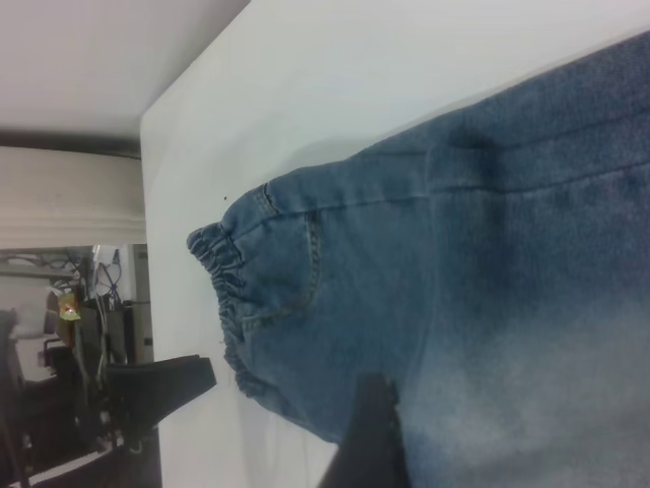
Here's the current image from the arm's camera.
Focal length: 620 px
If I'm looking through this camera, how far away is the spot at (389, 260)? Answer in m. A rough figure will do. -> 0.35
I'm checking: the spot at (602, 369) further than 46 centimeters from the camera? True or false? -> false
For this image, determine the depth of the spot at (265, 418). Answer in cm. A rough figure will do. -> 54
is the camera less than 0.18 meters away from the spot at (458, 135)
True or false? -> false
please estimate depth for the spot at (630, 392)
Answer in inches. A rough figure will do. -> 9
